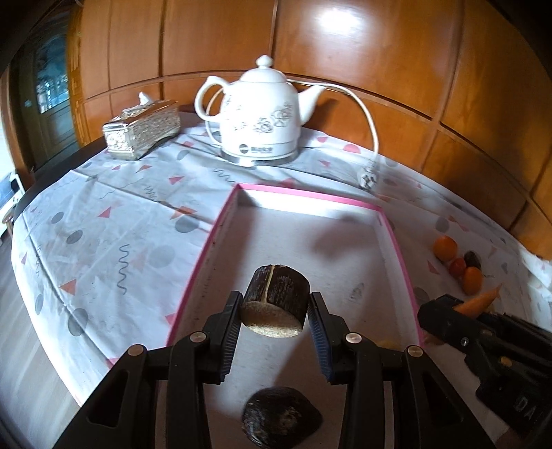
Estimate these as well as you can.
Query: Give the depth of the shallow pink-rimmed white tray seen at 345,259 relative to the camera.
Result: Maybe 21.5cm.
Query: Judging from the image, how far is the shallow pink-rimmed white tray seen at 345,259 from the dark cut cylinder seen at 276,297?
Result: Somewhere around 13.9cm.
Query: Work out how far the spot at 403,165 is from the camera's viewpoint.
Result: Around 36.9cm.
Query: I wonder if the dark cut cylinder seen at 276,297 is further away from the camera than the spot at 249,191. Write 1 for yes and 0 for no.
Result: 0
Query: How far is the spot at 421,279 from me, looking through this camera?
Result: The spot at 421,279 sits about 20.8cm away.
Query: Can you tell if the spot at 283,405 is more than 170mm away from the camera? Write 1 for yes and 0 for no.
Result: 0
